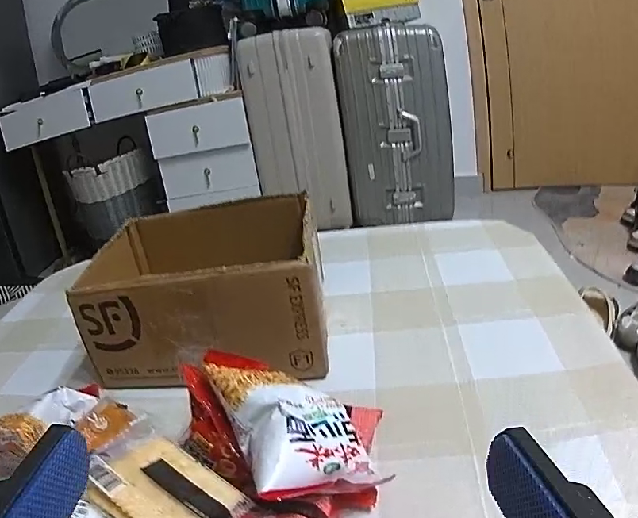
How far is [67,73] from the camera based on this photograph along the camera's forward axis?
213.5cm

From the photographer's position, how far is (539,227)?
1.834 m

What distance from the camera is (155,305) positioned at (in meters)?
0.384

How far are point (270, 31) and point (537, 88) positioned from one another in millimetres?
1272

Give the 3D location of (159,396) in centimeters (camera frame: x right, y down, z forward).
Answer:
(-14.5, 12.4, 41.4)

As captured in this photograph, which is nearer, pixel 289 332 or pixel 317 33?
pixel 289 332

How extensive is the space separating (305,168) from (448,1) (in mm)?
1059

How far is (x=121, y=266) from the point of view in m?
0.503

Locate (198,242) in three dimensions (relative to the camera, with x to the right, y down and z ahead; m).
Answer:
(-0.137, -0.020, 0.548)

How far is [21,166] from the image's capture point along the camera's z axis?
6.675 feet

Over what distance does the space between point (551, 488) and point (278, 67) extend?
70.58 inches

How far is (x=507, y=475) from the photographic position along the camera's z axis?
9.3 centimetres

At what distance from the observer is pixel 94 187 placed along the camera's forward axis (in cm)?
191.8

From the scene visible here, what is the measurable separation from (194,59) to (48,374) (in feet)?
5.088

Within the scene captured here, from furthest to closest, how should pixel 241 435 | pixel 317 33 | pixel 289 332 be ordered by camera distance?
pixel 317 33 > pixel 289 332 > pixel 241 435

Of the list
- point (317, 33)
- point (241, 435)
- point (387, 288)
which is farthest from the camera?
point (317, 33)

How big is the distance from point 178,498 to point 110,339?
0.225 meters

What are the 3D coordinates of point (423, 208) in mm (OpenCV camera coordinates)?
(396, -195, 1818)

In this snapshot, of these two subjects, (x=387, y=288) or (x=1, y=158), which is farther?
(x=1, y=158)

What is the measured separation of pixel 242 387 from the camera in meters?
0.277

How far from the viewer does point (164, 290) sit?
37.9 centimetres

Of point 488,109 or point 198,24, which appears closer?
point 198,24

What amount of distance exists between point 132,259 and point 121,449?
34.5 cm
